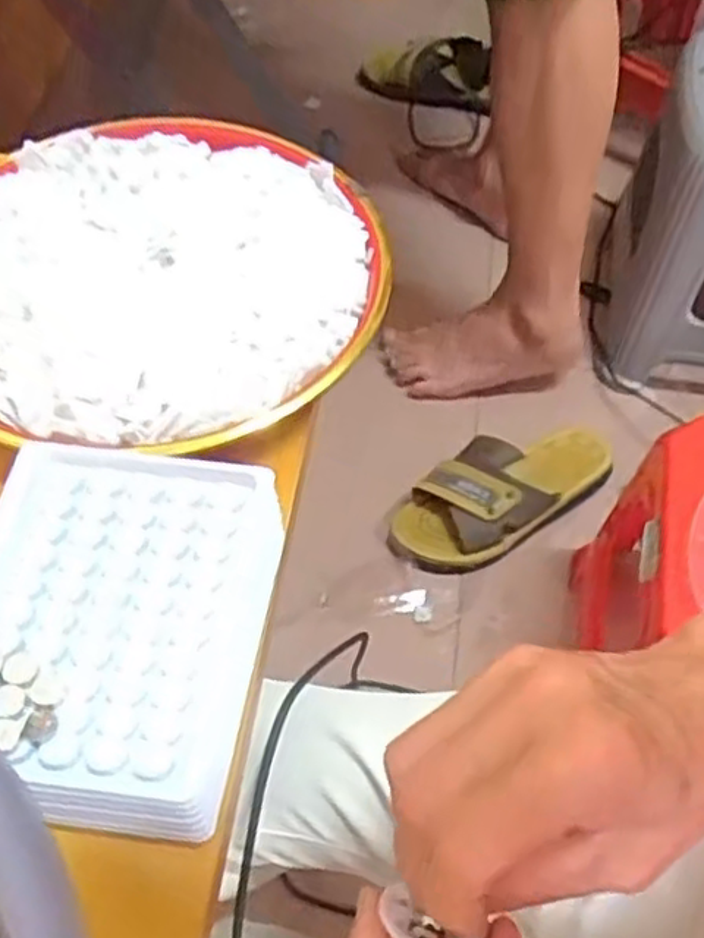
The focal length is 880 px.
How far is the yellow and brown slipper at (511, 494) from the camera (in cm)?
95.8
